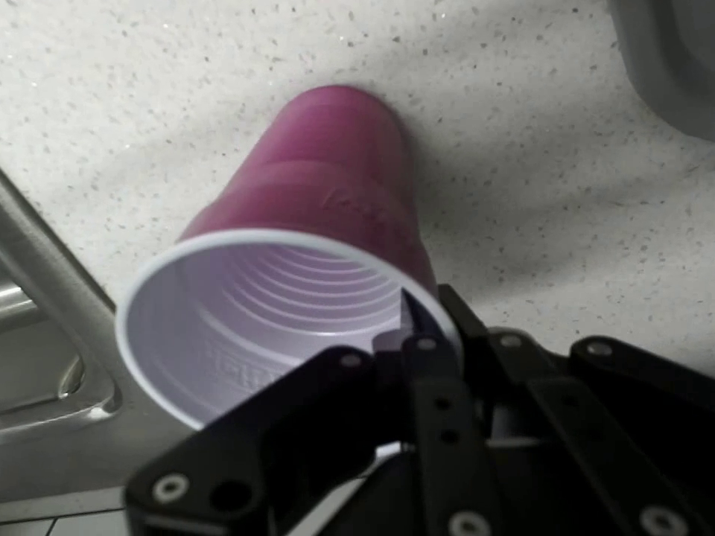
Q: Need depth of the surface at column 176, row 26 from the camera.
A: 20.7 cm
Q: How far does the surface at column 244, row 39 lie from the point of view of this shot?
A: 20.9 cm
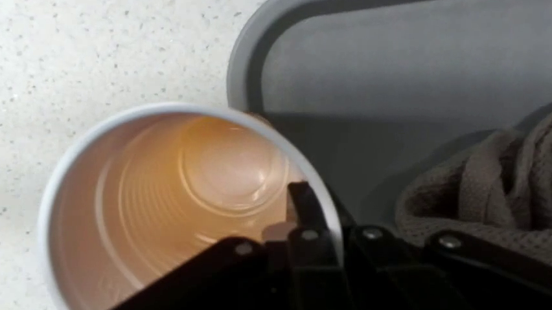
Q: Need depth of the surface at column 468, row 19 from the camera.
A: 28.6 cm
Q: How far does the surface at column 37, row 208 lie from the point of view of this shot?
A: 30.0 cm
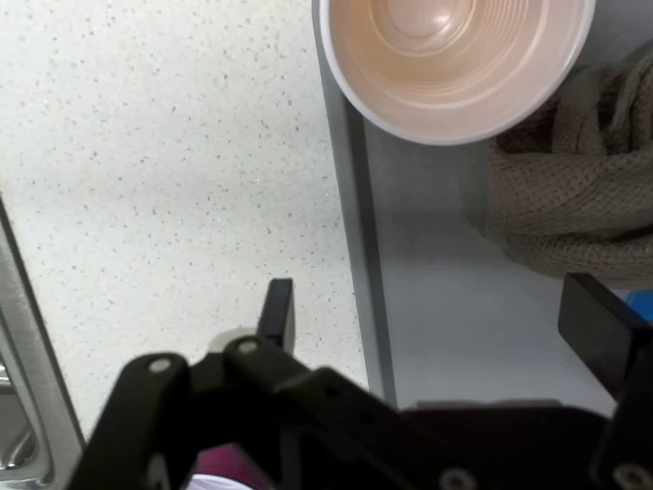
Q: Need depth of the surface at column 80, row 179 from the camera.
A: 34.1 cm
Q: How far does the surface at column 577, row 39 lie from the point of view of this shot?
A: 17.1 cm
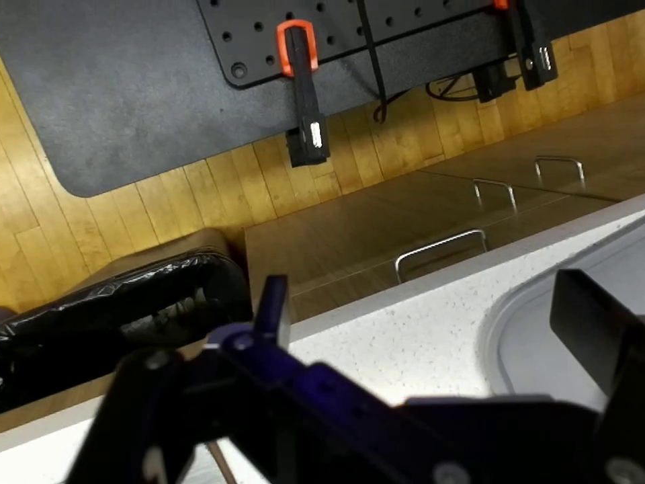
Q: Need depth of the surface at column 210, row 168 from the camera.
A: 120.2 cm
Q: How far does the surface at column 250, row 275 lie from the point of view of this shot?
A: 74.7 cm
